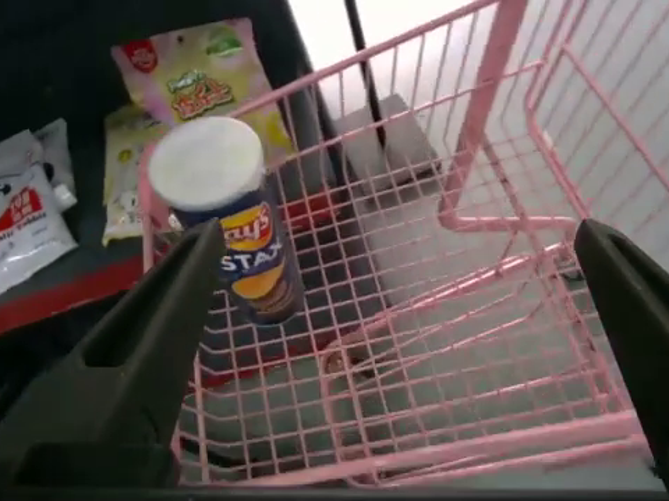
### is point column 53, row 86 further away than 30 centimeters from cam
yep

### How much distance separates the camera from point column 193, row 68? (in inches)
Roughly 21.3 inches.

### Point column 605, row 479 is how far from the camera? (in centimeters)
Roughly 80.9 centimeters from the viewpoint.

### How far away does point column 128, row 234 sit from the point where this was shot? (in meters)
0.641 meters, roughly.

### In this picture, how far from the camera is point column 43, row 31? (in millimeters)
It's 665 millimeters away.

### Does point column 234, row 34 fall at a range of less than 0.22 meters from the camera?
nope

